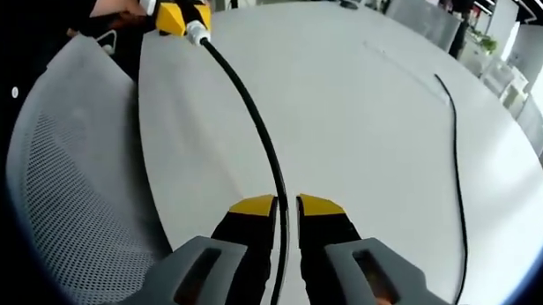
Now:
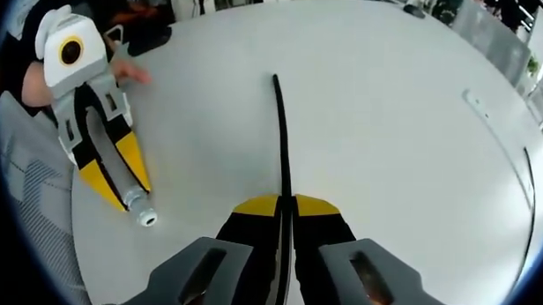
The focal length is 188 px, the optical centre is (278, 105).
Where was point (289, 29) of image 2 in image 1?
[257, 20]
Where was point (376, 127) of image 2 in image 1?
[298, 49]
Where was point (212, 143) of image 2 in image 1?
[231, 55]
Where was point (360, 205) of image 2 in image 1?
[290, 66]
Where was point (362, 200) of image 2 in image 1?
[291, 65]
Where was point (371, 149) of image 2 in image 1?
[295, 54]
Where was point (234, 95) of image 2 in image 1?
[236, 43]
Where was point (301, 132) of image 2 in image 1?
[266, 50]
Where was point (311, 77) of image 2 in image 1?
[269, 36]
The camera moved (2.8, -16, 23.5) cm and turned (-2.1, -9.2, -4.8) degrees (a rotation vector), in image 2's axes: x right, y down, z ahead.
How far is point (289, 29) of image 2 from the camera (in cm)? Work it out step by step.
Match in image 1: (257, 20)
Lens distortion: too large to triangulate
Depth ~ 30.8 cm
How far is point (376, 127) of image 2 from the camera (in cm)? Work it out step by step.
Match in image 1: (298, 49)
Lens distortion: too large to triangulate
Depth ~ 16.5 cm
